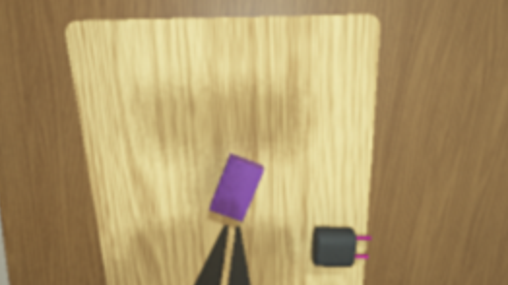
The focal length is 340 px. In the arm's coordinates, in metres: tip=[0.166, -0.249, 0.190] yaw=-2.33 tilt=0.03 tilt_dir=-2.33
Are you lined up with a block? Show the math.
Block: pixel (237, 187)
Going straight down, the gripper lands at: (237, 164)
Gap right in the image ≈ 0.000 m
Gap up in the image ≈ -0.019 m
Image right, in the arm's axes = (cos(yaw), sin(yaw)) = (cos(-2.33), sin(-2.33)) = (-0.688, -0.725)
Image up, in the arm's axes = (-sin(yaw), cos(yaw)) = (0.725, -0.688)
Move = gap right × image right + gap up × image up = 0.000 × (-0.688, -0.725) + (-0.019) × (0.725, -0.688) = (-0.014, 0.013) m
Target = tip + move = (0.166, -0.249) + (-0.014, 0.013) = (0.152, -0.236) m
Distance to move = √((-0.014)² + 0.013²) = 0.019 m
Lined up (within 0.02 m)? 0.019 < 0.02, so yes
